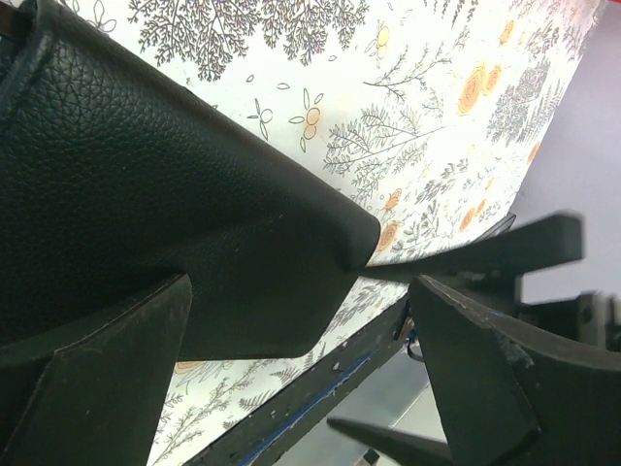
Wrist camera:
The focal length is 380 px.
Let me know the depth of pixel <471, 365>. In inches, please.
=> About 3.8in
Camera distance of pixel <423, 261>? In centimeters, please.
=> About 21.0cm
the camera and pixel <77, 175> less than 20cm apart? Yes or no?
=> Yes
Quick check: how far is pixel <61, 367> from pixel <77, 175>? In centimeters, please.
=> About 6.0cm
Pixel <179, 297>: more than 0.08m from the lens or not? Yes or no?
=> Yes
